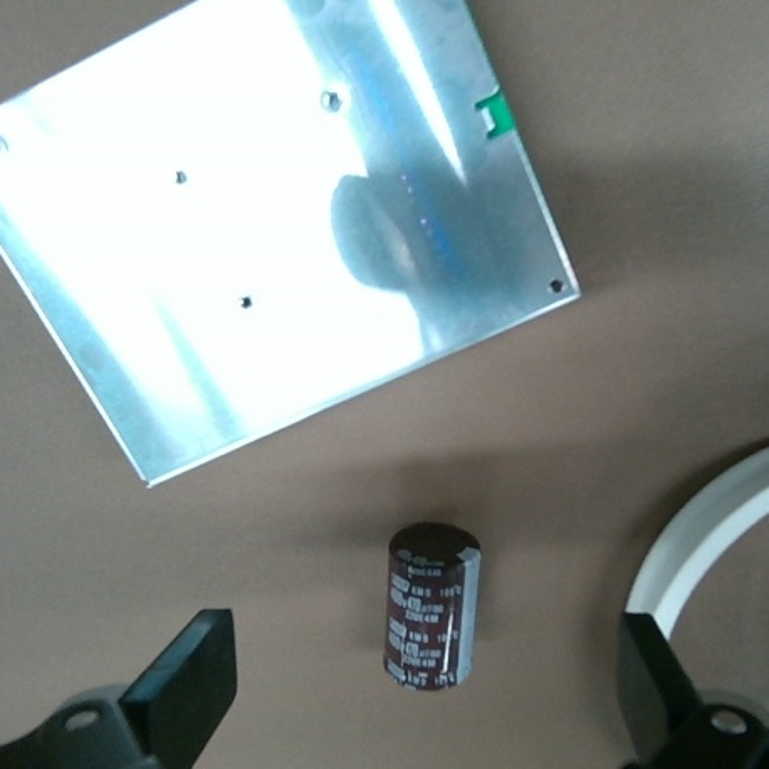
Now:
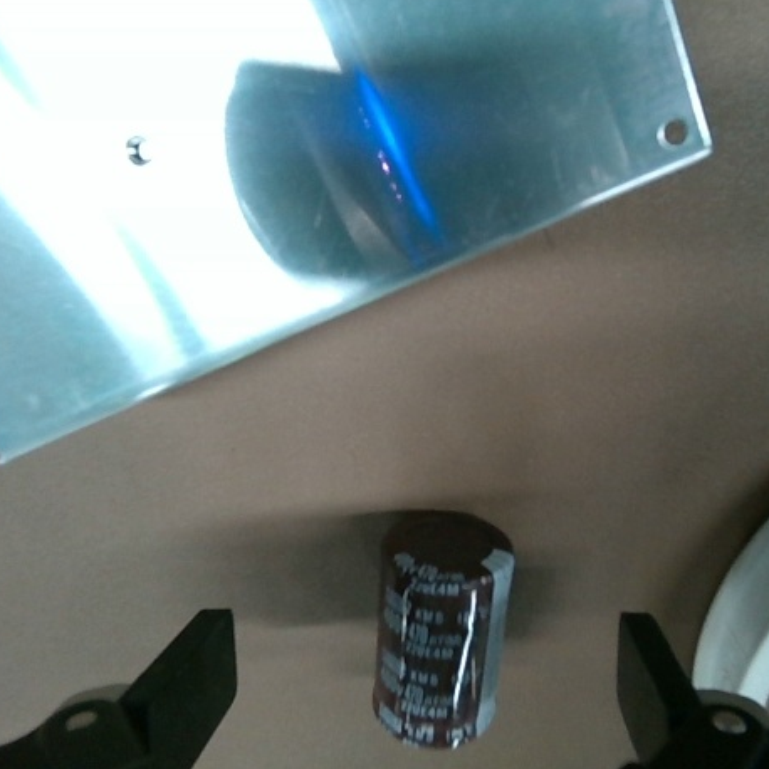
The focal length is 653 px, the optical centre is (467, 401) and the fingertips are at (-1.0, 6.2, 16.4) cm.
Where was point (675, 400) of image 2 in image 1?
[592, 442]
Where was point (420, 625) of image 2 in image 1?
[415, 598]
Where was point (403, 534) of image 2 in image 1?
[403, 539]
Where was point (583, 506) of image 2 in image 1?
[532, 516]
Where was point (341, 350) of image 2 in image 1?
[361, 410]
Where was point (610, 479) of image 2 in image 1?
[550, 497]
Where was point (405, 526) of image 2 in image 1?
[404, 533]
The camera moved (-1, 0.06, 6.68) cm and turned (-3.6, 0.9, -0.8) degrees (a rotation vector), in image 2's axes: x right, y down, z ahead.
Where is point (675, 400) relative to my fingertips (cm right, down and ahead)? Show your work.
Same point in image 1: (592, 442)
Lens distortion: small
Corrected for the turn = (592, 442) rotated by (3.6, -0.9, 0.8) degrees = (581, 403)
Parallax in x = 581 - 675 = -94 px
Pixels from centre = 581 - 467 = 114 px
Depth = (focal length * move right - pixels from centre * move ahead) / parallax = (653 * (-1) - 114 * 6.68) / (-94) = (-653 - 761.52) / (-94) = -1414.52 / (-94) = 15.0 cm
Right of the camera = (x - centre x) * depth / focal length = (675 - 467) * 15.0 / 653 = 4.8 cm
Down from the camera = (y - centre y) * depth / focal length = (400 - 401) * 15.0 / 653 = 0.0 cm
From the fingertips = (right, down, depth) - fingertips = (4.8, 0.0, 15.0) - (-1.0, 6.2, 16.4) = (5.8, -6.2, -1.4) cm
Is that point where the fingertips would close? no
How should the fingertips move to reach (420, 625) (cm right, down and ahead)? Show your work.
Same point in image 1: (415, 598)
Lens distortion: small
Corrected for the turn = (415, 598) rotated by (3.6, -0.9, 0.8) degrees = (403, 553)
Parallax in y = 553 - 625 = -72 px
Pixels from centre = 553 - 401 = 152 px
Depth = (focal length * move down - pixels from centre * move ahead) / parallax = (653 * 0.06 - 152 * 6.68) / (-72) = (39.18 - 1015.36) / (-72) = -976.18 / (-72) = 13.6 cm
Right of the camera = (x - centre x) * depth / focal length = (420 - 467) * 13.6 / 653 = -1.0 cm
Down from the camera = (y - centre y) * depth / focal length = (625 - 401) * 13.6 / 653 = 4.7 cm
From the fingertips = (right, down, depth) - fingertips = (-1.0, 4.7, 13.6) - (-1.0, 6.2, 16.4) = (0.0, -1.5, -2.8) cm
Is that point where the fingertips would close? maybe
